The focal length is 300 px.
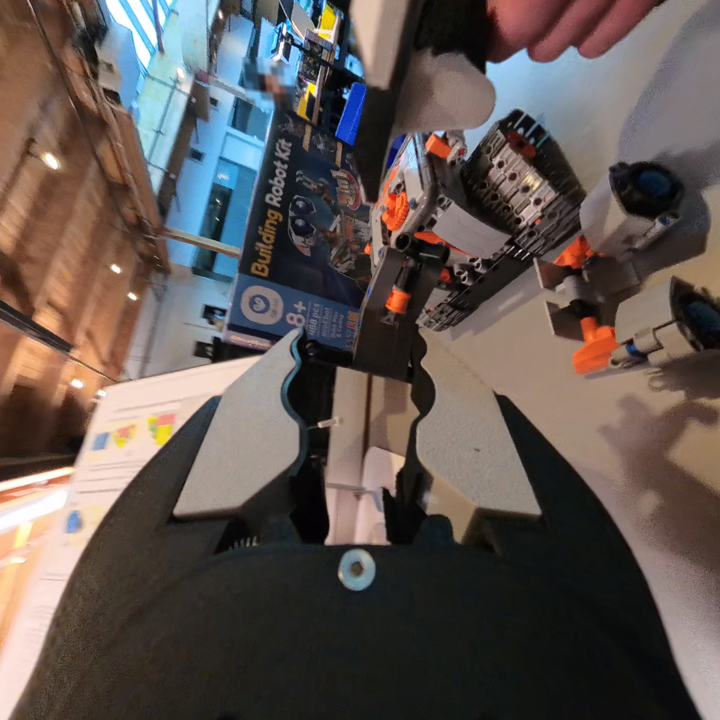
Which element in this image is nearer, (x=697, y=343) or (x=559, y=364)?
(x=697, y=343)

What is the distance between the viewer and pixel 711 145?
162mm

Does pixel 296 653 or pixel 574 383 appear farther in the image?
pixel 574 383

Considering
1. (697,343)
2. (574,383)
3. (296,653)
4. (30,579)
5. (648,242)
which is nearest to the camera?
(296,653)

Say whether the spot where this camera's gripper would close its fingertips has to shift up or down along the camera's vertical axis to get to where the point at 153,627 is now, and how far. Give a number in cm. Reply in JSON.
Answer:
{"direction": "down", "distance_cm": 5.4}

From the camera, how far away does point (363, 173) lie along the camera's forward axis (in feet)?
0.454

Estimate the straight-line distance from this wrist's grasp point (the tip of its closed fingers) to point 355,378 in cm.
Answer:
40.6

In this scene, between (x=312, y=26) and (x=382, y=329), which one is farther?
(x=312, y=26)

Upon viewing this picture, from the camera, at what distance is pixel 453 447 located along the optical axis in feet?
0.246

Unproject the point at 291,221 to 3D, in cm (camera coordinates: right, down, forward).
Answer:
(-8.4, -17.0, 36.9)

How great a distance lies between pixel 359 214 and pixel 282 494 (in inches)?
16.61

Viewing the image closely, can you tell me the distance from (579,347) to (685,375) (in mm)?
56

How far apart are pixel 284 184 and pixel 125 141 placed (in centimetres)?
599.5

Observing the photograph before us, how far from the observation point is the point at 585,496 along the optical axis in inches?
2.52

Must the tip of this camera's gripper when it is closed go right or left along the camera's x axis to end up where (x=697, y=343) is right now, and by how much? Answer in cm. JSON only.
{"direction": "right", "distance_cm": 14.1}

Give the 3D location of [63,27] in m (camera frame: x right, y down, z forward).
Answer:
(-3.110, -3.492, 3.169)

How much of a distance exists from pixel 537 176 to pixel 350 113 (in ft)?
1.835

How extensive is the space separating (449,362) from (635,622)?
2.83 inches

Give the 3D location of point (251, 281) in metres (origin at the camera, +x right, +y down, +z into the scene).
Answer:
(-0.119, -0.086, 0.330)

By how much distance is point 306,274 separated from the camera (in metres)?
0.362

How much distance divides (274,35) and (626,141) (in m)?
3.218

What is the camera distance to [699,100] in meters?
0.171

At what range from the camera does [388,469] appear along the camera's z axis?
1.265 ft

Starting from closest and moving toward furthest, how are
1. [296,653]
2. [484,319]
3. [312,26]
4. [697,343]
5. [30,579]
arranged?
[296,653]
[697,343]
[484,319]
[30,579]
[312,26]

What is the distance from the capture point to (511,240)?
0.225m

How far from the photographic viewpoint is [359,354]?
124mm

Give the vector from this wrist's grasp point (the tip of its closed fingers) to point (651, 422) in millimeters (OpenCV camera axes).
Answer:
(157, 49, 11)
